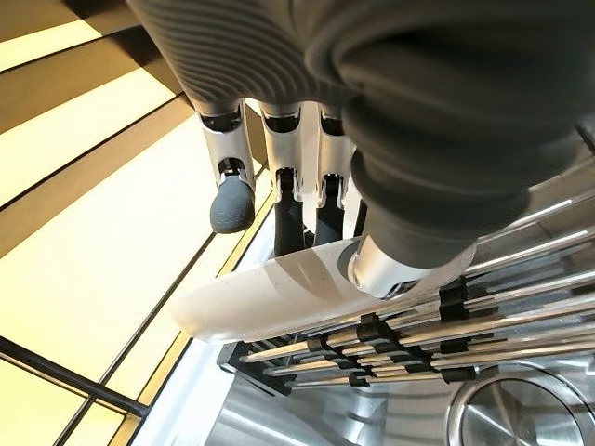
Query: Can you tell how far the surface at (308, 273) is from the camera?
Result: 12.7cm
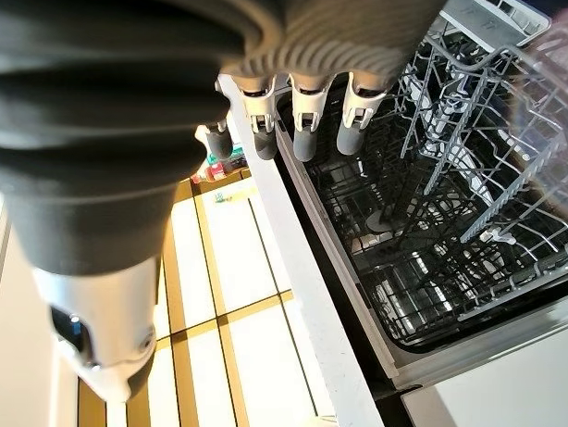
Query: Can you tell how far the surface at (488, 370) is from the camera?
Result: 28.4cm
